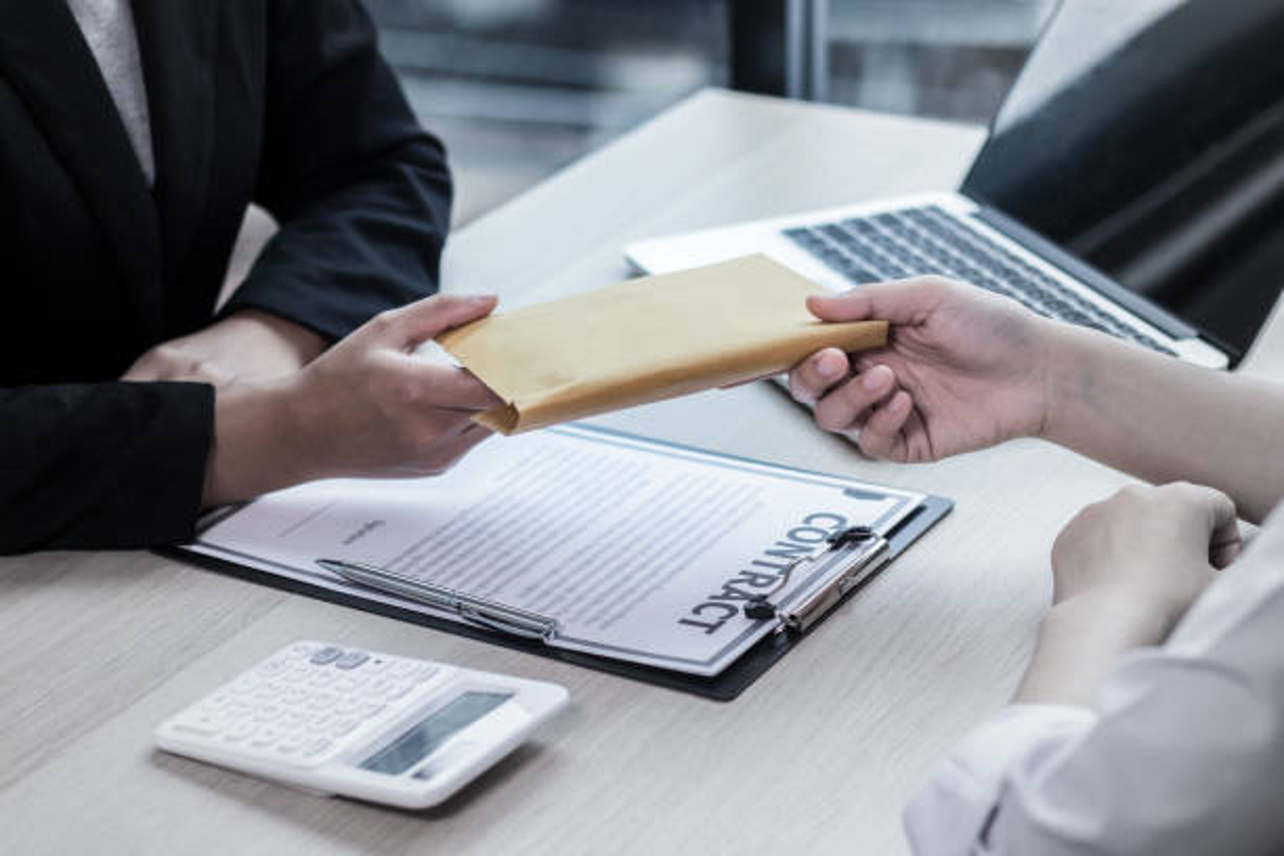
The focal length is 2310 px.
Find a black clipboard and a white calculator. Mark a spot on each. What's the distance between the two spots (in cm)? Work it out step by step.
Black clipboard: at (596, 661), depth ≈ 92.7 cm
White calculator: at (361, 722), depth ≈ 87.6 cm
Gap in the image plane ≈ 9.0 cm
Depth gap = 92.7 − 87.6 = 5.1 cm
Straight-line distance = √(gap in the image plane² + depth gap²) = √(9.0² + 5.1²) = 10.3 cm
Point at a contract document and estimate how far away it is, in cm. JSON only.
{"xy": [571, 540], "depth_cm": 100.2}
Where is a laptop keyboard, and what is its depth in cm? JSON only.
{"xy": [953, 261], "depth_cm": 120.1}
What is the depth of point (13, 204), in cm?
114.2
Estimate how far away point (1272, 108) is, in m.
1.162
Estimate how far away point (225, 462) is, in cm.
104.7
